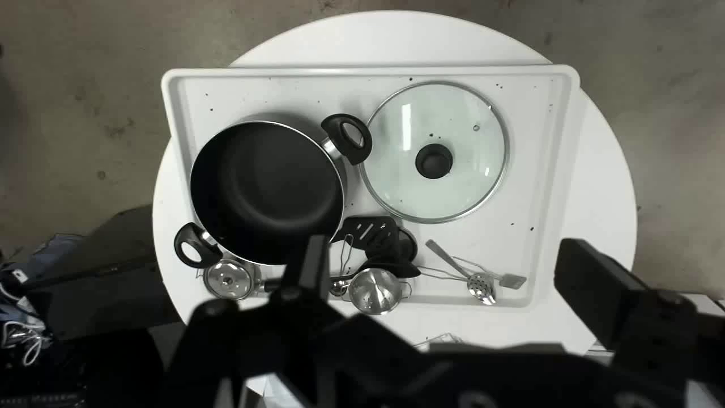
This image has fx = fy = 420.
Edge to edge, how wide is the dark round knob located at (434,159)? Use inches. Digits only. 2.4
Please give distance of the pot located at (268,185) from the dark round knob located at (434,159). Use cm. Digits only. 30.5
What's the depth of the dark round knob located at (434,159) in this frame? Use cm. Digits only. 67.8
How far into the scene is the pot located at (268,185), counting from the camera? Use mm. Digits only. 764
